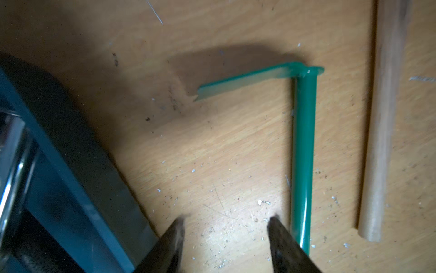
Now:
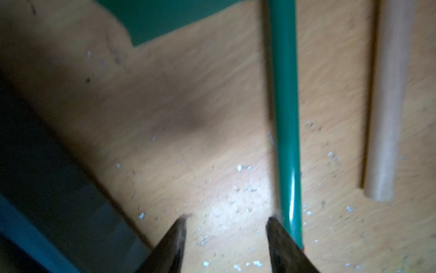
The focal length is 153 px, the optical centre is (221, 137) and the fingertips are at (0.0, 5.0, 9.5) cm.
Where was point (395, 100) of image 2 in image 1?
[383, 164]
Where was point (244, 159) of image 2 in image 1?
[264, 195]
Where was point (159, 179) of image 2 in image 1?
[192, 206]
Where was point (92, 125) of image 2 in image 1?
[144, 154]
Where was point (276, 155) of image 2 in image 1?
[292, 193]
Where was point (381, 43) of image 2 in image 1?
[373, 120]
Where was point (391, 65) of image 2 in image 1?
[380, 138]
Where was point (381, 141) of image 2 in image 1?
[372, 192]
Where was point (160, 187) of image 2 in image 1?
[191, 212]
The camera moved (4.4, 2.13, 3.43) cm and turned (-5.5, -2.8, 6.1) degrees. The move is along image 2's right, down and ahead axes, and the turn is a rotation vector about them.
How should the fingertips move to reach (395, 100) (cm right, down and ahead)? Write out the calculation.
Same point in image 1: (383, 164)
Lens distortion: small, but non-square pixels can throw off triangulation
Depth by eye ≈ 13.3 cm
Right of the camera = (x - centre x) × depth / focal length = (395 - 221) × 13.3 / 153 = 15.1 cm
Down from the camera = (y - centre y) × depth / focal length = (100 - 137) × 13.3 / 153 = -3.2 cm
From the fingertips = (right, down, depth) - fingertips = (15.1, -3.2, 13.3) - (0.0, 5.0, 9.5) = (15.1, -8.2, 3.8) cm
If I closed now, would that point be between the fingertips? no
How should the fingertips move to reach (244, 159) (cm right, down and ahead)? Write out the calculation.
Same point in image 1: (264, 195)
Lens distortion: small
With the camera's turn undone = (264, 195) rotated by (5.5, 2.8, -6.1) degrees = (276, 174)
Parallax in x = 276 - 244 = 32 px
Pixels from centre = 276 - 221 = 55 px
Depth = (focal length × move right - pixels from centre × move ahead) / parallax = (153 × 4.4 - 55 × 3.43) / 32 = (673.2 - 188.65) / 32 = 484.55 / 32 = 15.1 cm
Right of the camera ≈ 2.2 cm
Down from the camera ≈ 2.0 cm
From the fingertips = (right, down, depth) - fingertips = (2.2, 2.0, 15.1) - (0.0, 5.0, 9.5) = (2.2, -3.0, 5.6) cm
If I closed now, would that point be between the fingertips? no
